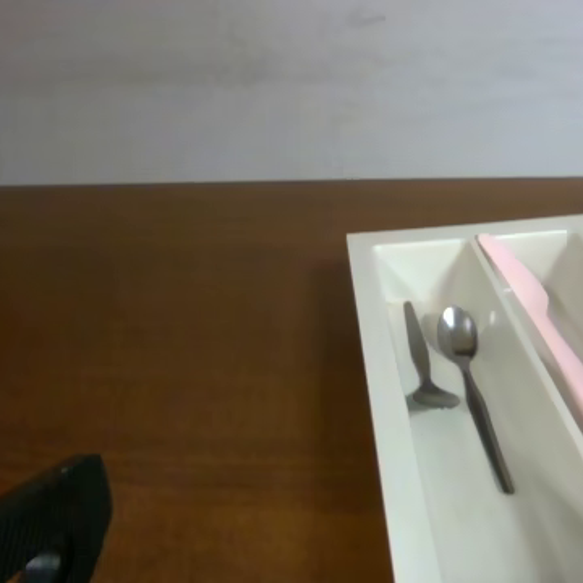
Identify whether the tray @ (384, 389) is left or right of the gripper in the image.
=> Looks like right.
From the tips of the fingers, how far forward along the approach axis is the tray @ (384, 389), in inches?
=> Estimated 6.3in.
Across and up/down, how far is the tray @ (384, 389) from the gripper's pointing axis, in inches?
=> Move the gripper 0.5in to the right and 3.9in down.
